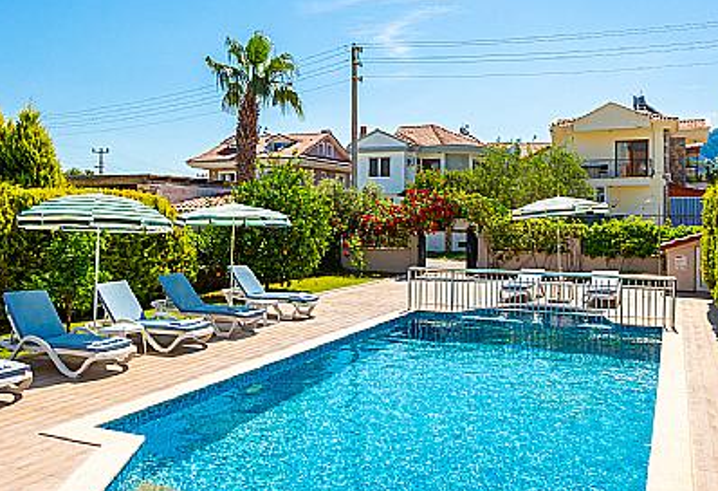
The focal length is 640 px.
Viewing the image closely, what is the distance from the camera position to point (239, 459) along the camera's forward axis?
23.9 ft

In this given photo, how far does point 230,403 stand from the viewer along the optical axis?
362 inches

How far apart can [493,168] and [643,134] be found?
31.9ft

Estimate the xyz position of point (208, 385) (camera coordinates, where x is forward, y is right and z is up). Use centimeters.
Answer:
(939, -209, -198)

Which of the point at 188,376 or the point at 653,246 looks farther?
the point at 653,246

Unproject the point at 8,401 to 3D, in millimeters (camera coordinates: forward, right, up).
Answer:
(8508, -4296, -1937)

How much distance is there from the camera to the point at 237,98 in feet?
96.8

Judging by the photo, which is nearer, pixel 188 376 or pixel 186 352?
pixel 188 376

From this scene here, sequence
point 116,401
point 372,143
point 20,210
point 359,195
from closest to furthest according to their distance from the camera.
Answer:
1. point 116,401
2. point 20,210
3. point 359,195
4. point 372,143

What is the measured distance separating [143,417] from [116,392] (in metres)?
1.07

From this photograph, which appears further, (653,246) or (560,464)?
(653,246)

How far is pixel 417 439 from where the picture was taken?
7898 millimetres

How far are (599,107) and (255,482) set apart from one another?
36.4 metres

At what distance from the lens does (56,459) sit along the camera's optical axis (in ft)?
21.0

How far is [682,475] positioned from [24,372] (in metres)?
7.58

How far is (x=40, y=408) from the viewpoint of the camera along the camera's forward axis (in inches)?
321

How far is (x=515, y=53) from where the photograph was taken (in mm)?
46017

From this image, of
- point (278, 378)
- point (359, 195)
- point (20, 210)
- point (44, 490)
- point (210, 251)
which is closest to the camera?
point (44, 490)

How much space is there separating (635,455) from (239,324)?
878 centimetres

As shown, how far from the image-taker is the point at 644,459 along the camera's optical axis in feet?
22.1

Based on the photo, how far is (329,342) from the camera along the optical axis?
12.9 m

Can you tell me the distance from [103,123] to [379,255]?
181 ft

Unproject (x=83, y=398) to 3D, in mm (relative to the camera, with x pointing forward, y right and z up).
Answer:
(8680, -3478, -1956)
